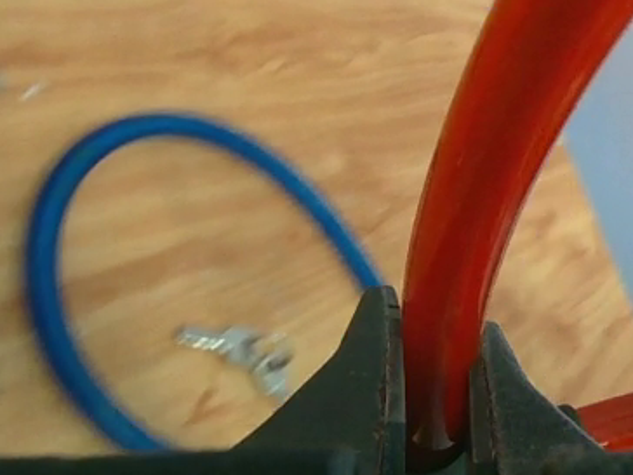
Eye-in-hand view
Checking: how far is the spot at (44, 390) from my camera right now?
(A) 20.6 centimeters
(B) 29.5 centimeters
(B)
Checking: how far is the spot at (39, 244) from my camera right now?
(A) 15.5 centimeters
(B) 30.3 centimeters
(B)
Checking: how far is the spot at (139, 423) from my camera right now?
(A) 135.4 centimeters
(B) 64.5 centimeters
(C) 30.7 centimeters
(C)
Checking: how far is the spot at (233, 270) from my camera right now?
(A) 8.9 centimeters
(B) 23.2 centimeters
(C) 14.3 centimeters
(D) 37.5 centimeters
(D)
Checking: how far is the spot at (571, 54) from my camera right now?
(A) 4.5 centimeters
(B) 11.8 centimeters
(C) 7.3 centimeters
(D) 2.8 centimeters
(C)
Checking: how far is the spot at (341, 16) from my camera right now?
(A) 5.5 centimeters
(B) 24.4 centimeters
(C) 11.6 centimeters
(D) 51.1 centimeters
(D)
Distance of the spot at (284, 381) from the lens?
(A) 70.0 centimeters
(B) 37.3 centimeters
(B)
